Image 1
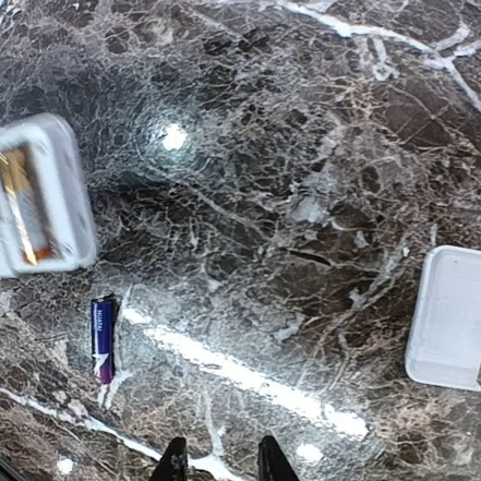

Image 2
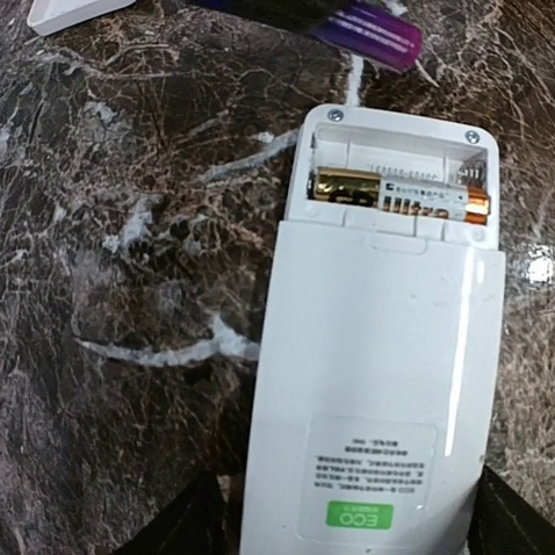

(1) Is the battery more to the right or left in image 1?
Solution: left
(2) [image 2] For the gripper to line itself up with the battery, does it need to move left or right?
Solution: right
